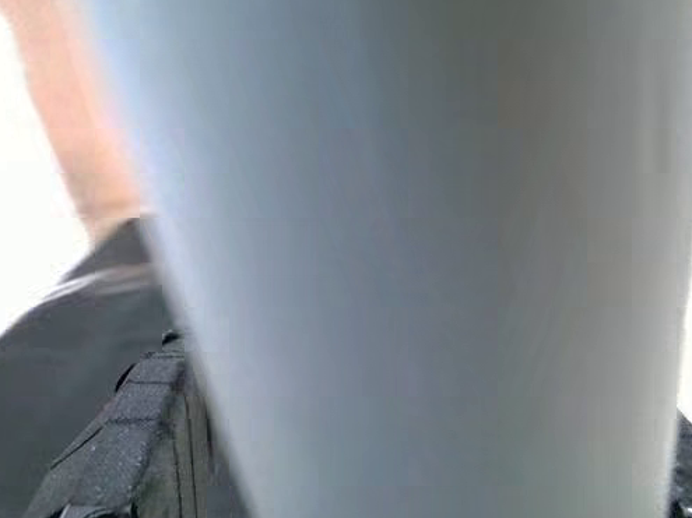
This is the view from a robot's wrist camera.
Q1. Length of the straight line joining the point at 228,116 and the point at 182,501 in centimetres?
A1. 4.9 centimeters

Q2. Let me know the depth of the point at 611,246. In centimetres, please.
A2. 4.4 centimeters

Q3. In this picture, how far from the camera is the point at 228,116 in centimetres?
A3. 4.3 centimeters

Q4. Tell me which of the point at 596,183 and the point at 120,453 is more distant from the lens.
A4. The point at 120,453

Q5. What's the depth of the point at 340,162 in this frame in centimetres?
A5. 4.2 centimeters

